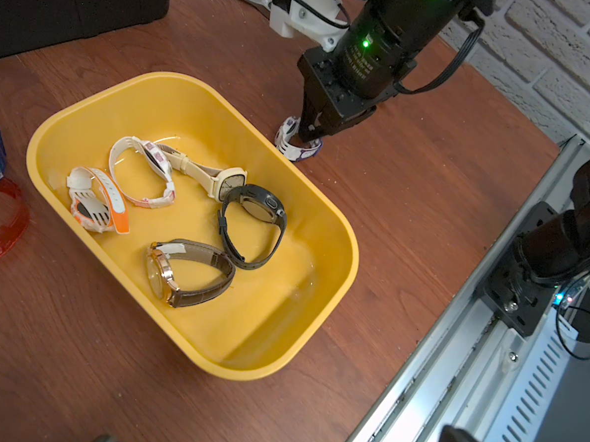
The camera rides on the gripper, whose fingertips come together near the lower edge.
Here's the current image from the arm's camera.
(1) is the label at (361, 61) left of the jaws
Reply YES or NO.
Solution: NO.
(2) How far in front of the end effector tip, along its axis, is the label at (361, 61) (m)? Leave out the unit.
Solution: 0.26
